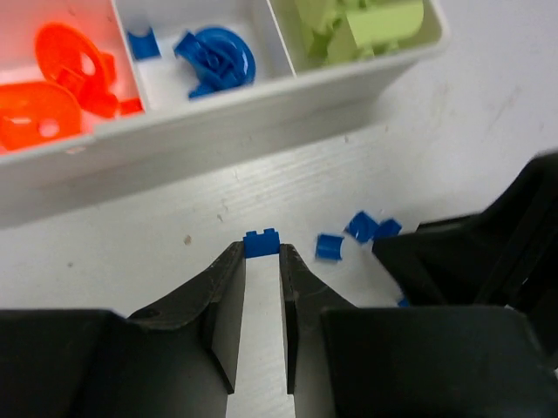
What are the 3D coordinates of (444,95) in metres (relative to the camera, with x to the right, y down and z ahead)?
(0.126, -0.091, 0.261)

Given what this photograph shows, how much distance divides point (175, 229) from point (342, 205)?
11.1 cm

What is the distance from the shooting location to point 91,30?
0.677 feet

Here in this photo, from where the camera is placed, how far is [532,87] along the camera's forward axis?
27.5 centimetres

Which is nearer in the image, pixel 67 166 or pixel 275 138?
pixel 67 166

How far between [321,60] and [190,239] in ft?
0.501

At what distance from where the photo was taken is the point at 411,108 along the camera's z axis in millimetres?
255

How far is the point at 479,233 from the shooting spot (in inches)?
5.16

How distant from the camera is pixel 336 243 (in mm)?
225

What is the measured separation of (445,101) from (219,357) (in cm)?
25.9

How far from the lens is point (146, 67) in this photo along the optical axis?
0.729 feet

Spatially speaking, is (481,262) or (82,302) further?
(82,302)

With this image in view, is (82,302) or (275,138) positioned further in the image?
(275,138)

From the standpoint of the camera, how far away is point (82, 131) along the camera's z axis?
0.211 m

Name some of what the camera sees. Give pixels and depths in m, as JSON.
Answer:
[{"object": "dark-blue brick", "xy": [262, 243], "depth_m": 0.150}]

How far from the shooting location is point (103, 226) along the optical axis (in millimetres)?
209

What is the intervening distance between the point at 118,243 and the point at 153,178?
0.150 feet

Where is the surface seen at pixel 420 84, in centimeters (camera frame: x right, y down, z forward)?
(10.7, -9.9, 25.9)
